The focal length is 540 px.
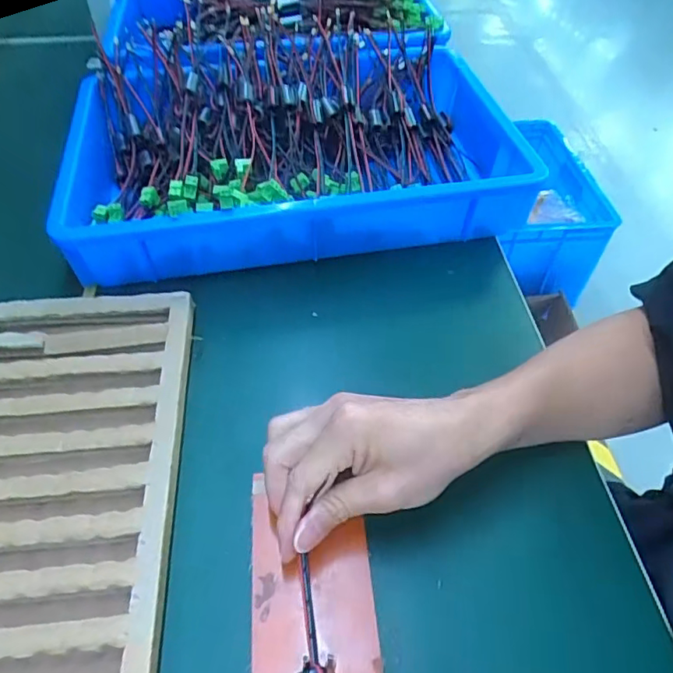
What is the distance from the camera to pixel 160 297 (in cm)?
46.0

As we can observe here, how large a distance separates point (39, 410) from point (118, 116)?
14.85 inches

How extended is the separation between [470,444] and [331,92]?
46.8 cm

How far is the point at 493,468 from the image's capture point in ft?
1.200

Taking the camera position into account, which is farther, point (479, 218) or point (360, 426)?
point (479, 218)

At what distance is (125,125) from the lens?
2.006ft

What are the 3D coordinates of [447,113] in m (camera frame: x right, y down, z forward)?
(0.134, -0.270, 0.651)

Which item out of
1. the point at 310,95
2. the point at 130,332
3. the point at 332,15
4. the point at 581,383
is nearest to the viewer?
the point at 581,383

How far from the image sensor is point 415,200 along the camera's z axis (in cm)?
46.8

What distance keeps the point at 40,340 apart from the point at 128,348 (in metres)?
0.071

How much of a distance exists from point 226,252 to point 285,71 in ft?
0.912

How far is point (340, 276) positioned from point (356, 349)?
2.80 inches

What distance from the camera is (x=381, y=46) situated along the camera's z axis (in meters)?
0.681

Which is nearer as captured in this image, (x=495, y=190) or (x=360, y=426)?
(x=360, y=426)

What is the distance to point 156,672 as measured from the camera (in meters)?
0.290

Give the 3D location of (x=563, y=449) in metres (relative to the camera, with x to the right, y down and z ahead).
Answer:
(0.158, 0.078, 0.375)

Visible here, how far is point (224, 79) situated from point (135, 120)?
11.1cm

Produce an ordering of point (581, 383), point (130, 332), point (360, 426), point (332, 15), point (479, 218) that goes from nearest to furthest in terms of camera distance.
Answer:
point (360, 426), point (581, 383), point (130, 332), point (479, 218), point (332, 15)

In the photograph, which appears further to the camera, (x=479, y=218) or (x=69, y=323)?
(x=479, y=218)

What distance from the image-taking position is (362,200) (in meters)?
0.461

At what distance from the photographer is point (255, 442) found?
0.408 metres

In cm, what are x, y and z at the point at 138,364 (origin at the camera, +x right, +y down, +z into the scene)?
(-15.4, 2.2, 41.8)

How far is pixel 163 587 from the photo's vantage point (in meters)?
0.316
